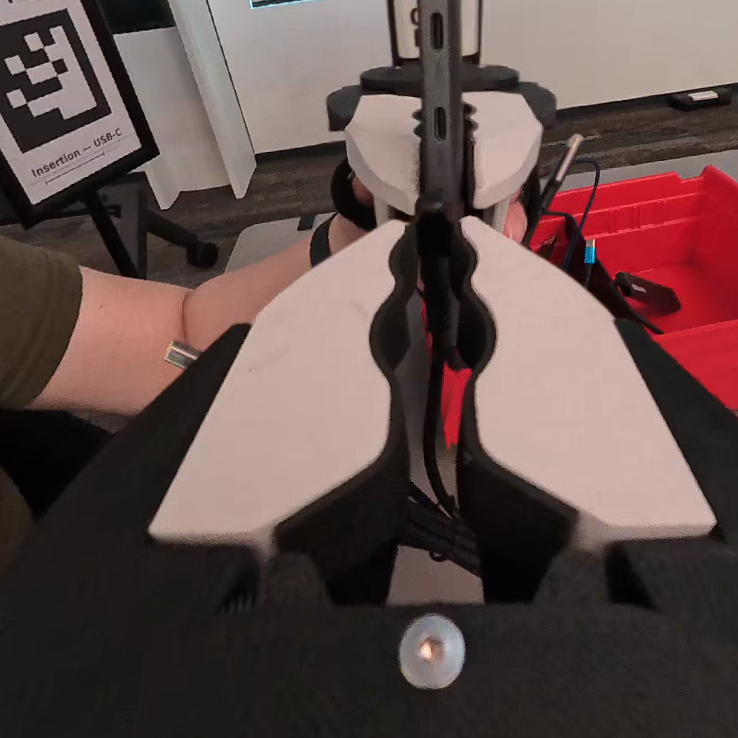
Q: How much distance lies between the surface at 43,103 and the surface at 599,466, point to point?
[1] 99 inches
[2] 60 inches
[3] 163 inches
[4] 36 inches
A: [4] 36 inches
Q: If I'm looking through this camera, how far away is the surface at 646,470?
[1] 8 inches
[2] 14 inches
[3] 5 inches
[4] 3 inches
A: [4] 3 inches
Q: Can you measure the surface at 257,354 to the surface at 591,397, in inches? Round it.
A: 2 inches
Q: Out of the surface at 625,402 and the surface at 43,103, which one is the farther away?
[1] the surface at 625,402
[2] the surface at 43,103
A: [2] the surface at 43,103
